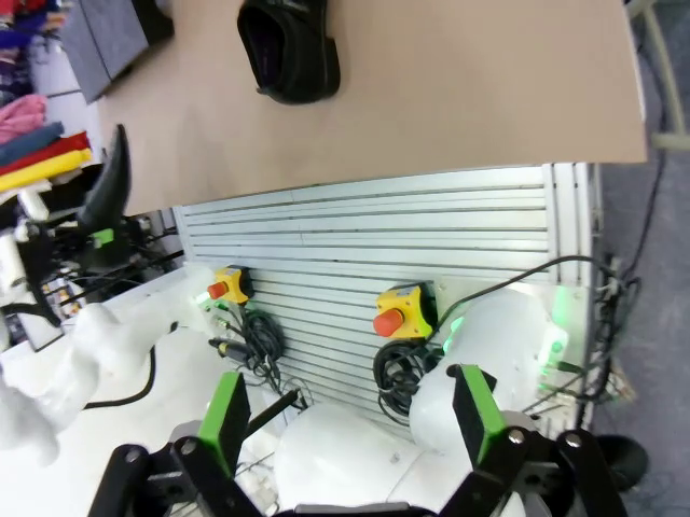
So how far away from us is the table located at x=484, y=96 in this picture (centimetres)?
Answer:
35cm from the camera.
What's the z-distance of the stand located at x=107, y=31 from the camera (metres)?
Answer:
Its depth is about 0.60m.
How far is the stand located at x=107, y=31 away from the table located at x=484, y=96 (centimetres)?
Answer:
I'd say 75cm.
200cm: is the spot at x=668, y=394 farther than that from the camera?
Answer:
No.
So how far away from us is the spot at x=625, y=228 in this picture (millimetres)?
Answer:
Roughly 992mm.
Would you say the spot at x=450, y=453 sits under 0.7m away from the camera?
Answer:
Yes.
